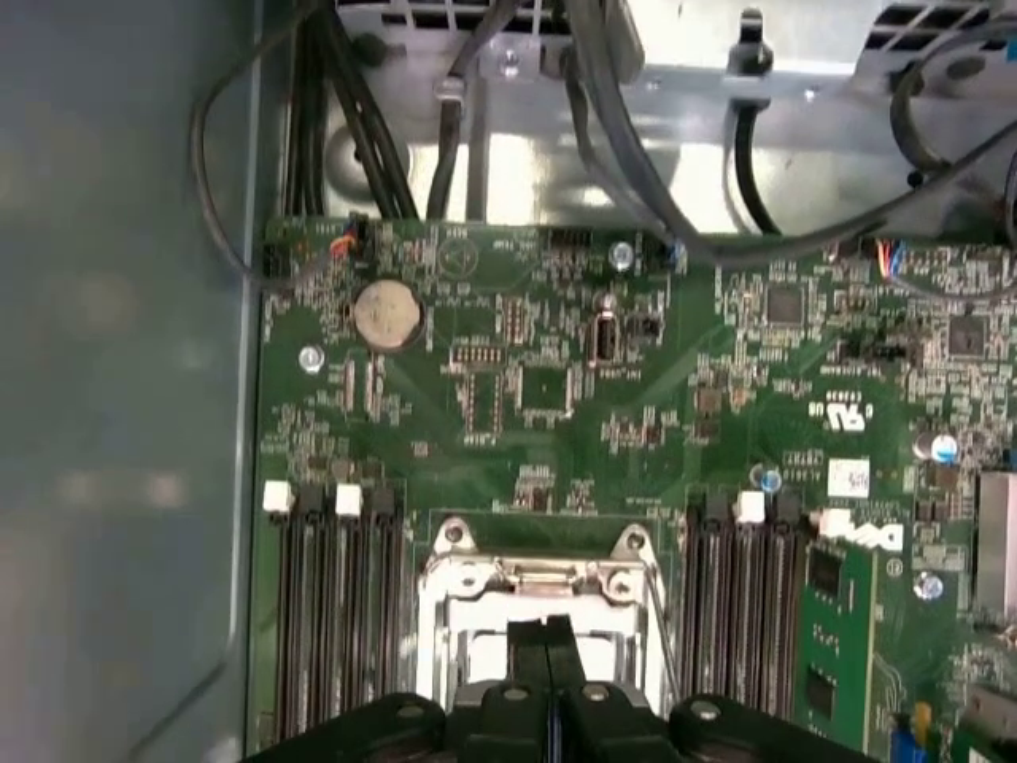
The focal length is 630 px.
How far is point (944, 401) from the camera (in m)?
0.196
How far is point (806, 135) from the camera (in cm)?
21.0
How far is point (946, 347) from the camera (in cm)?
19.6
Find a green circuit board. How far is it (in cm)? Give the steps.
Pixel: (552, 396)
Edge pixels: (255, 463), (974, 508)
Size in the image = sqrt((974 - 255)**2 + (508 - 463)**2) = 720 px
True size ~ 22.5 cm
Depth = focal length * true size / size in the image = 630 * 22.5 / 720 = 19.7 cm
